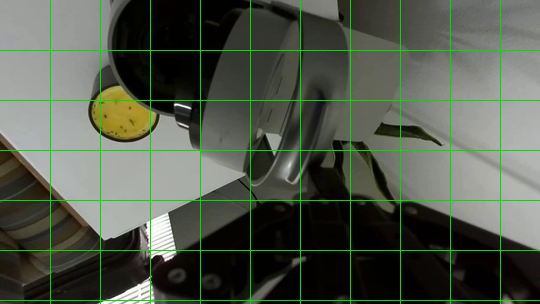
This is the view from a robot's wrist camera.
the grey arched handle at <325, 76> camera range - 0.154 meters
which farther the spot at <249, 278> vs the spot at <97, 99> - the spot at <97, 99>
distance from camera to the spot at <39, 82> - 0.459 meters
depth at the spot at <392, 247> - 0.092 meters
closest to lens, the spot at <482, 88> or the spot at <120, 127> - the spot at <120, 127>
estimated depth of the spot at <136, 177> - 0.604 meters
